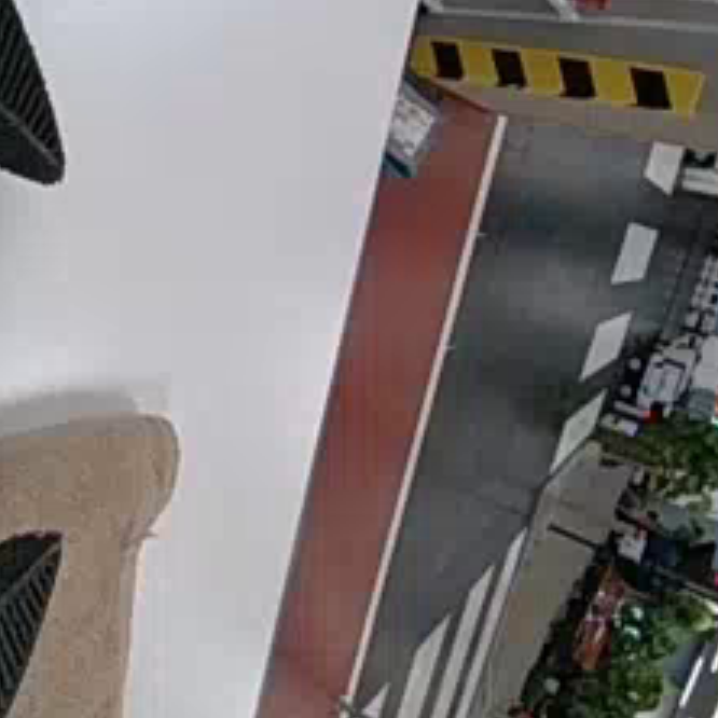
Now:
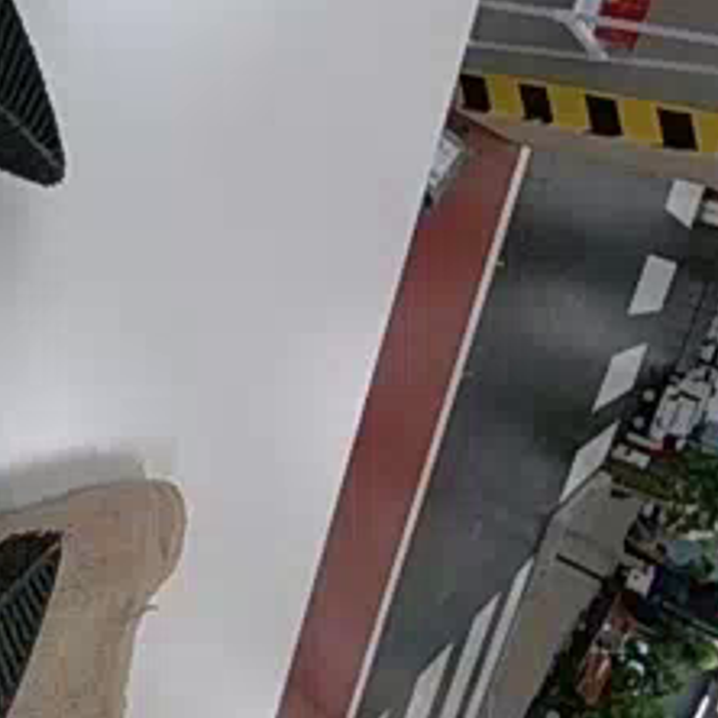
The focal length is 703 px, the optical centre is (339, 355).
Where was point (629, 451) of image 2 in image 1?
[617, 419]
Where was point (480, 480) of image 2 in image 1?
[470, 453]
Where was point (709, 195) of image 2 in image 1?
[688, 160]
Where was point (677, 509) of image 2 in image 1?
[666, 474]
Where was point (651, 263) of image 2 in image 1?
[633, 231]
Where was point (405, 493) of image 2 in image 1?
[396, 468]
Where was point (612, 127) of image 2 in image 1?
[586, 89]
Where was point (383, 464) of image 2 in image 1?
[372, 439]
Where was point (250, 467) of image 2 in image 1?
[223, 418]
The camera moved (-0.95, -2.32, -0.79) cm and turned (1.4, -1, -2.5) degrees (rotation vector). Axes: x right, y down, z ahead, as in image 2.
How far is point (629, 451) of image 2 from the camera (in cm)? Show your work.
Same point in image 1: (617, 419)
Lens distortion: small
With the camera's turn undone = (617, 419) rotated by (-1.4, 1, 2.5) degrees = (629, 449)
Parallax in y = 449 - 451 = -2 px, too small to triangulate
Depth: about 838.3 cm
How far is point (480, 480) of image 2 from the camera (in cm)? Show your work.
Same point in image 1: (470, 453)
Lens distortion: small
With the camera's turn undone = (470, 453) rotated by (-1.4, 1, 2.5) degrees = (478, 477)
Parallax in y = 477 - 480 = -3 px, too small to triangulate
Depth: about 393.0 cm
